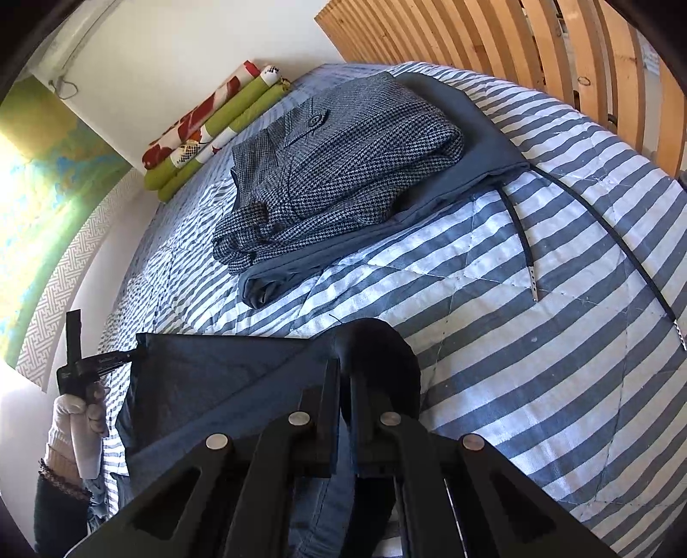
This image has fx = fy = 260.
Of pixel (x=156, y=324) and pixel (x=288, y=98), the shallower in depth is pixel (x=156, y=324).
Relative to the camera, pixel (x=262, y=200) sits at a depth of 184 mm.
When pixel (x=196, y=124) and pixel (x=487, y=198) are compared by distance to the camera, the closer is pixel (x=487, y=198).
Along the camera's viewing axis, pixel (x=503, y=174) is 144 mm out.
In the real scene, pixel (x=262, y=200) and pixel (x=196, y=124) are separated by 1207 mm, point to point.
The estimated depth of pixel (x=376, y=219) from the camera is 167 mm.
